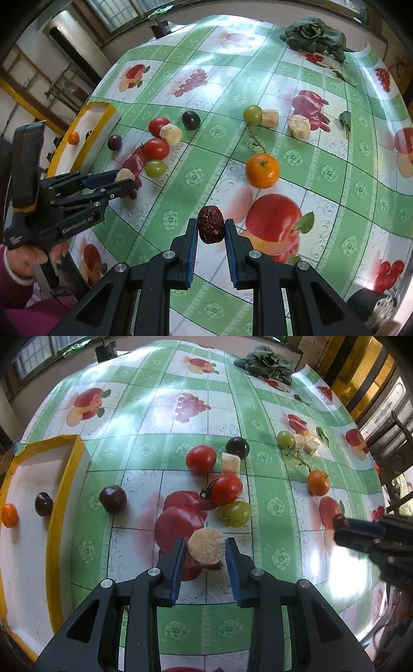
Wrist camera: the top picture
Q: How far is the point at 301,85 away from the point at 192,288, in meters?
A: Around 0.336 meters.
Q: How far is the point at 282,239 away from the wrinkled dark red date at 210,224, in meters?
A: Around 0.086 meters.
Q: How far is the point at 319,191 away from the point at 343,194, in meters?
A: Around 0.036 meters.
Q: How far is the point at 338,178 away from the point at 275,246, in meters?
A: Around 0.111 meters.
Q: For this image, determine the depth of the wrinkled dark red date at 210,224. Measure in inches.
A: It's about 4.4 inches away.
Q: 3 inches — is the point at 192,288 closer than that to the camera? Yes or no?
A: No.
